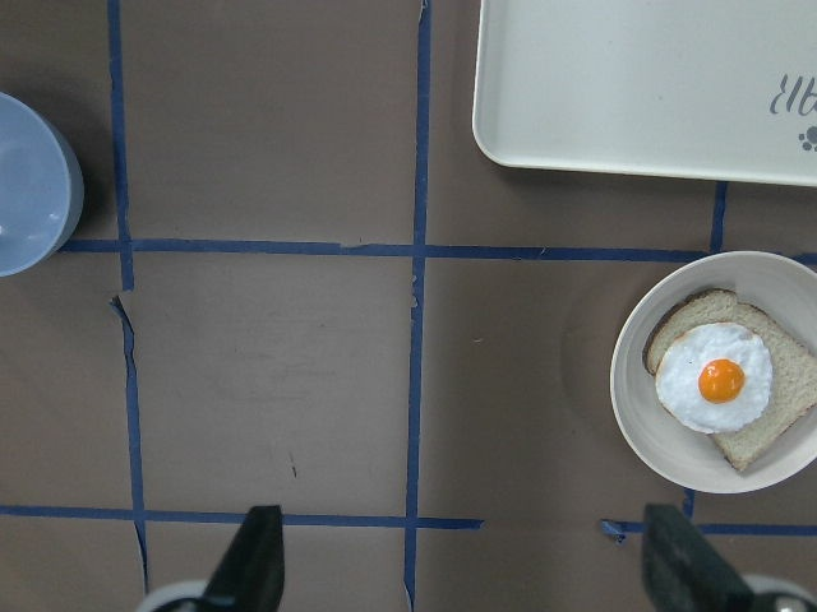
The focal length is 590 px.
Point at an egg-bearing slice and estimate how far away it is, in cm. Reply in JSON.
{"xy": [712, 376], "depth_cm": 46.3}
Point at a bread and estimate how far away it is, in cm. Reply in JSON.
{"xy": [793, 400], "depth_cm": 47.7}
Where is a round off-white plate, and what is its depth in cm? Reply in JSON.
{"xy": [775, 283], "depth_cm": 47.1}
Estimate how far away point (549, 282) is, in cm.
48.5
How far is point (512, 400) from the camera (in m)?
0.501
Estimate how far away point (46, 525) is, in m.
0.523
